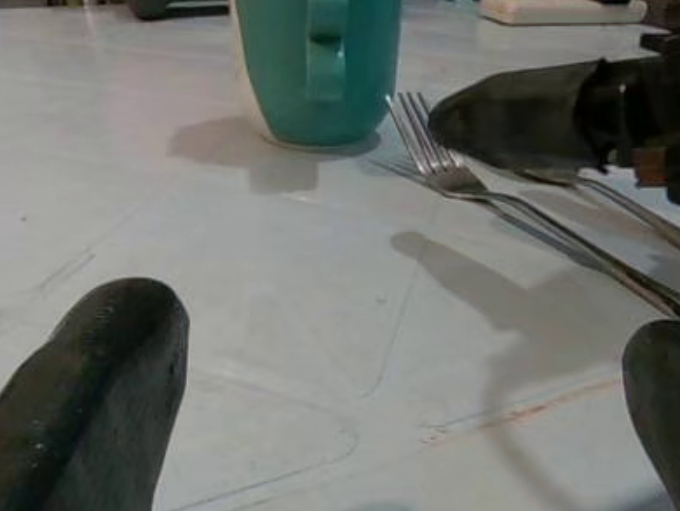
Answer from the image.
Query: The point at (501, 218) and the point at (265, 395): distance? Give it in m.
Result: About 0.136 m.
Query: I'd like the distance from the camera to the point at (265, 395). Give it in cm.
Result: About 17.4 cm.
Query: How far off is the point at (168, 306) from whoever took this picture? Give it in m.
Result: About 0.094 m.
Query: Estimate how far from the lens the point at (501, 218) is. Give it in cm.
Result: About 27.2 cm.
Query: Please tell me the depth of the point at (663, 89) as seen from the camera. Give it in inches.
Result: About 7.5 in.
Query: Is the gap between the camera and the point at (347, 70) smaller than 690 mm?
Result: Yep.
